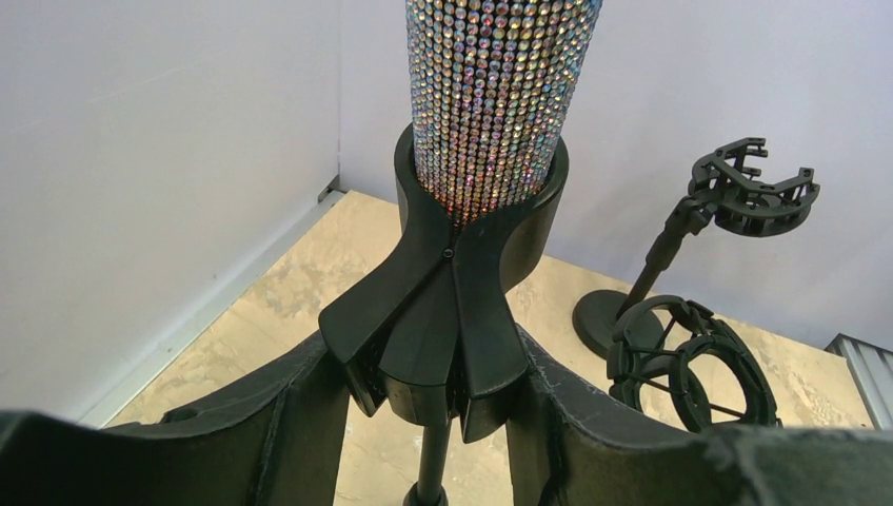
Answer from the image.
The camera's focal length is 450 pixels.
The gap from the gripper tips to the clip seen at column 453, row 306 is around 46mm.
